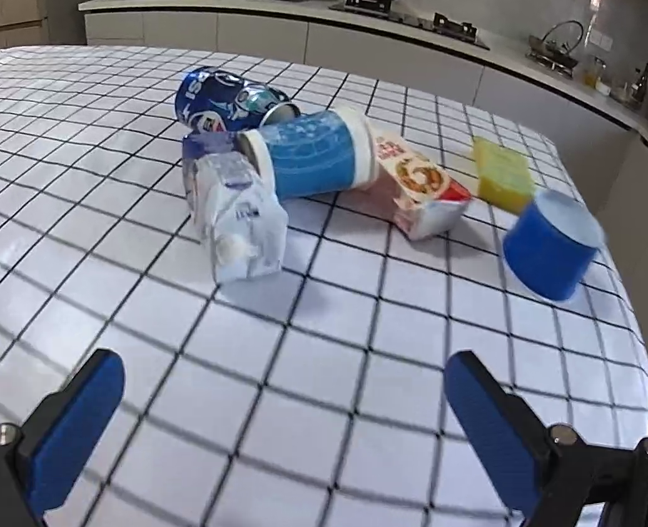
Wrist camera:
Depth-wise, of the crushed blue can @ (x=224, y=104) and the crumpled white carton @ (x=239, y=217), the nearer is the crumpled white carton.
The blue-and-white paper cup @ (x=311, y=154) appears at a camera distance of 23.9 cm.
In the depth comparison of the spot at (x=232, y=250) and the checked table @ (x=42, y=192), the closer one is the spot at (x=232, y=250).
Judging by eye, the upright blue tub @ (x=552, y=248) is 23.3 cm from the camera.
The red-and-white milk carton @ (x=421, y=186) has a depth from the camera of 27.2 cm.
The spot at (x=205, y=460) lies at roughly 14.3 cm from the camera.
Comparing how far the spot at (x=222, y=62) and the spot at (x=387, y=508) are from the camera, the farther is the spot at (x=222, y=62).
The camera sees the spot at (x=326, y=392) at a depth of 17.8 cm.
